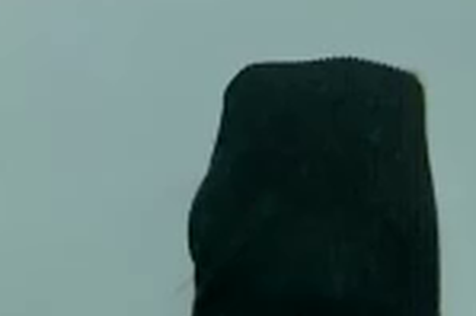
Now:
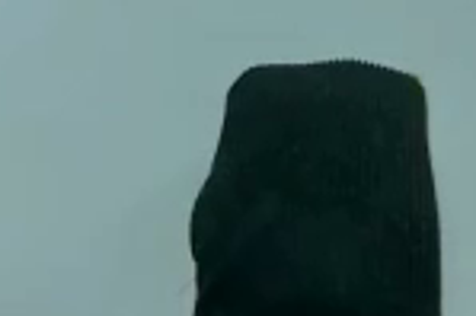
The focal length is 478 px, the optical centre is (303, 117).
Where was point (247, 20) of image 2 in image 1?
out of view
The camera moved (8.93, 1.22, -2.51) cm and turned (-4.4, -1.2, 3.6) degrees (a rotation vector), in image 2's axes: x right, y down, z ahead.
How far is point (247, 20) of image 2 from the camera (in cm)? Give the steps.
In image 1: out of view, so can't triangulate
Depth ≈ 16.5 cm
